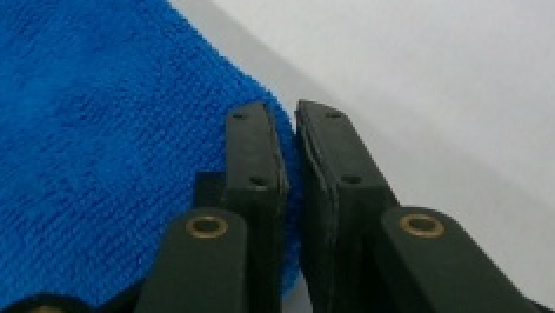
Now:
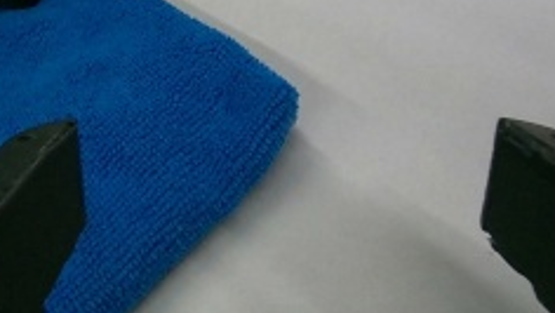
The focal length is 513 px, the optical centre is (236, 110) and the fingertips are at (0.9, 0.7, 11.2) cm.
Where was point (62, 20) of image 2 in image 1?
[56, 15]
